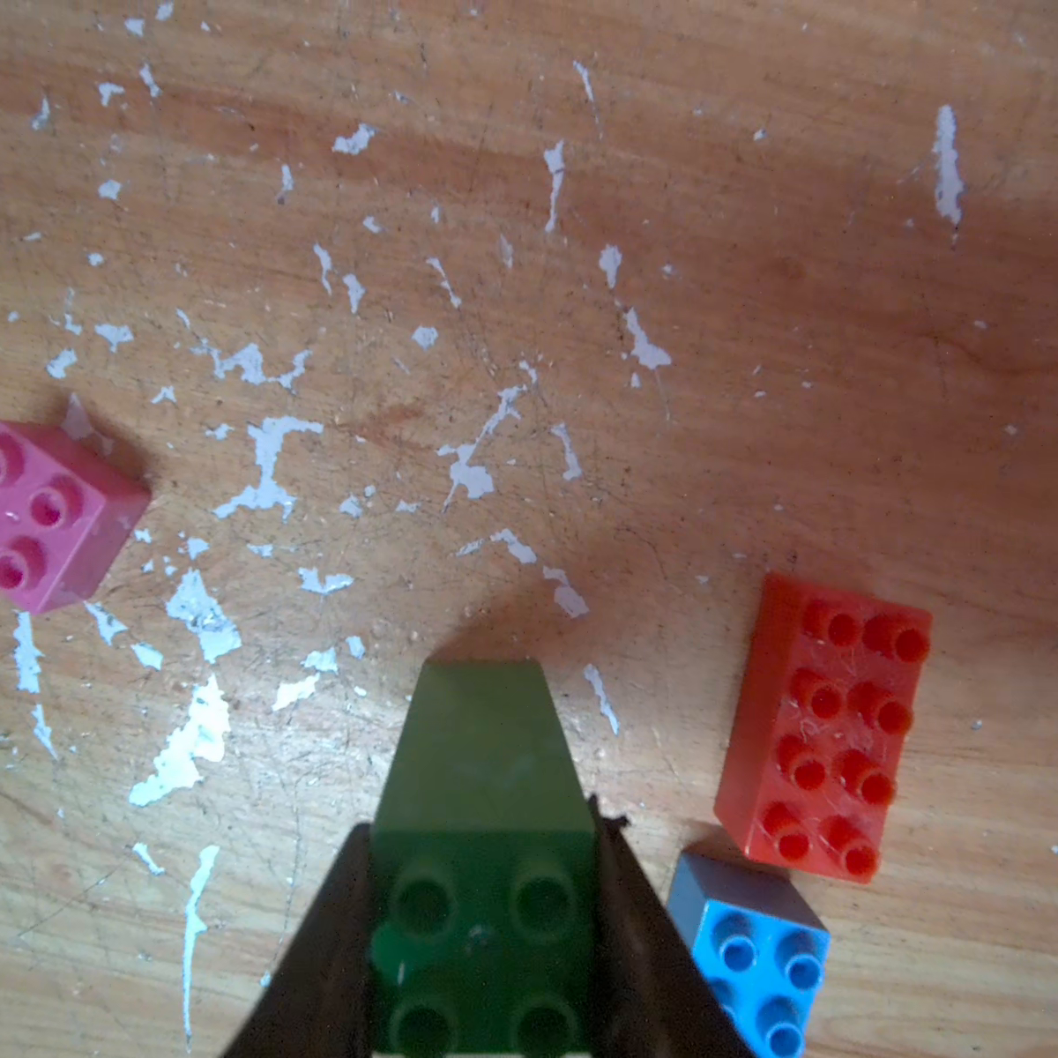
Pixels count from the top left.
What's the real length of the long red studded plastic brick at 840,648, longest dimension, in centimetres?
6.1
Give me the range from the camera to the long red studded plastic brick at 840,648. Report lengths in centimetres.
13.4
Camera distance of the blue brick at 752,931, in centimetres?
14.0
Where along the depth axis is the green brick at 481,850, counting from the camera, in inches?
3.1
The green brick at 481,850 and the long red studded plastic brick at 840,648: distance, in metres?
0.099
